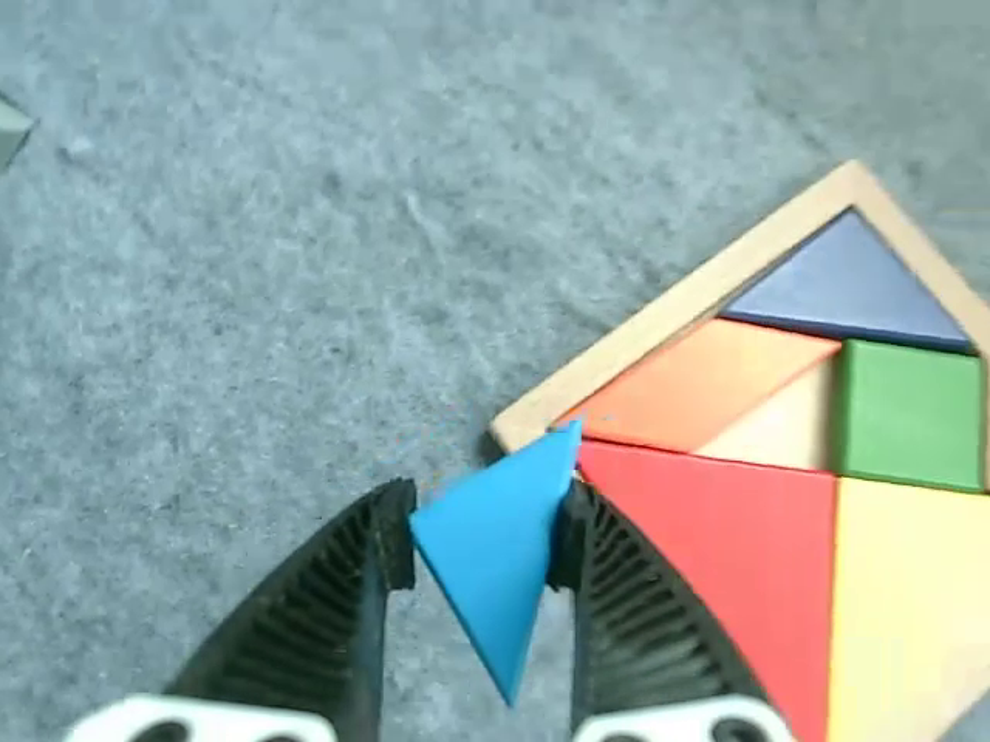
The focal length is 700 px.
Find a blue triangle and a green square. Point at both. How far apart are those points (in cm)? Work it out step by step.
Blue triangle: pixel (491, 540), depth ≈ 11.7 cm
Green square: pixel (913, 415), depth ≈ 17.2 cm
Offset across the image ≈ 10.3 cm
Depth offset = 17.2 − 11.7 = 5.5 cm
Straight-line distance = √(offset across the image² + depth offset²) = √(10.3² + 5.5²) = 11.7 cm
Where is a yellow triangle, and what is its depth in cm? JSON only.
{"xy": [913, 605], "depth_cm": 16.3}
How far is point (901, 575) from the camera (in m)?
0.164
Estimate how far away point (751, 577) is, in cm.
16.2
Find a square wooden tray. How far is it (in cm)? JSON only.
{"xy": [681, 294], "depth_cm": 17.8}
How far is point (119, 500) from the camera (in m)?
0.165
